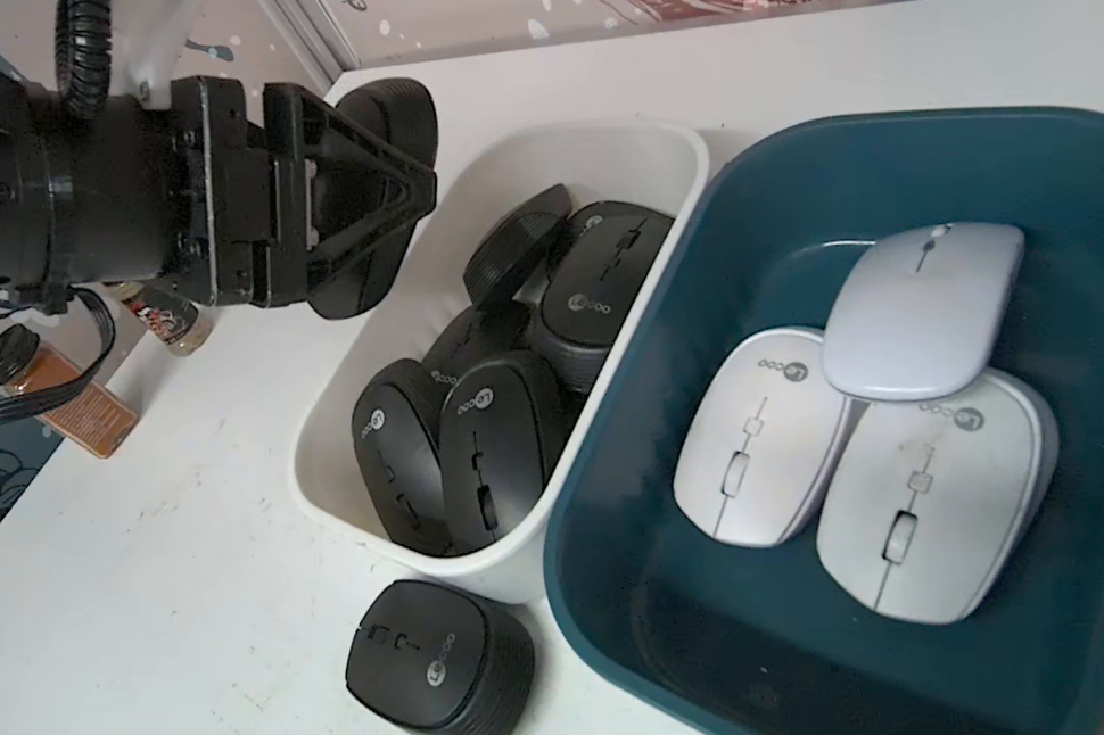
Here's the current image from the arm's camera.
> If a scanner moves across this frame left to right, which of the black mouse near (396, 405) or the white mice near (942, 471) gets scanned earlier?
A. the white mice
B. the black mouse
B
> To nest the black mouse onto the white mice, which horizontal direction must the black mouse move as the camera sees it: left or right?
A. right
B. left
A
